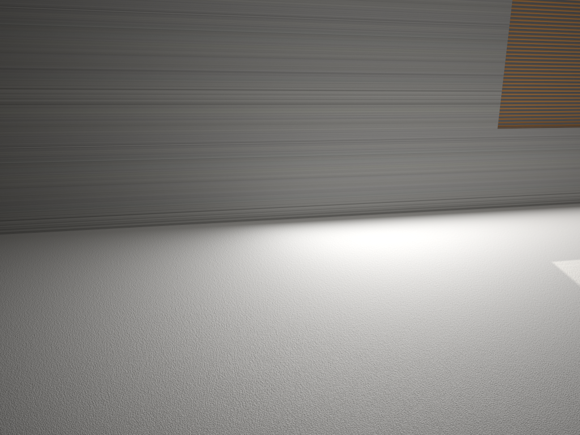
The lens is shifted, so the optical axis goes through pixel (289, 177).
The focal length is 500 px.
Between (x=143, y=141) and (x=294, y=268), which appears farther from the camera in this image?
(x=143, y=141)

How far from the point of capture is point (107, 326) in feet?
7.37

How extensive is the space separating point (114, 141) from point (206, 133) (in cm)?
61

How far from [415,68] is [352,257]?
156cm

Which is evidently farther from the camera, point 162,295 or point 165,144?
point 165,144

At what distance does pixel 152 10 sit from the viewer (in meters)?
3.24

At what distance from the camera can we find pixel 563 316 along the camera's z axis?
95.0 inches

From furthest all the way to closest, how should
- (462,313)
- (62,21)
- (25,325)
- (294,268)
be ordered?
1. (62,21)
2. (294,268)
3. (462,313)
4. (25,325)

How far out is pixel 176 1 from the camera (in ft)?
10.7

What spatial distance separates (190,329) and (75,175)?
167cm

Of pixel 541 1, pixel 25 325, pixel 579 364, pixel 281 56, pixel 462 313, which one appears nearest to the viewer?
pixel 579 364

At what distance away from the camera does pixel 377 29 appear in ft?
11.8

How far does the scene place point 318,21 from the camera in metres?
3.49

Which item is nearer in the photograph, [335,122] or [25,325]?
[25,325]

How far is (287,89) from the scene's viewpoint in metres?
3.56

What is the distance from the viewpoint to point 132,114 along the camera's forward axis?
336cm

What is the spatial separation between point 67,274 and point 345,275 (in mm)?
1544

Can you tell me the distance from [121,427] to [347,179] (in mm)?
2528

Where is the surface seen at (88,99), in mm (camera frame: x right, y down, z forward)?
(-1322, -507, 3279)

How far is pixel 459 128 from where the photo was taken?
12.9 ft

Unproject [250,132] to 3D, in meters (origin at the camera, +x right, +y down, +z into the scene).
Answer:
(-0.28, -0.32, 3.57)

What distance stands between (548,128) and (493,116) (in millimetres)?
538

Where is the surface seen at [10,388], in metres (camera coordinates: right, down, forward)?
(-1.02, 0.77, 1.82)
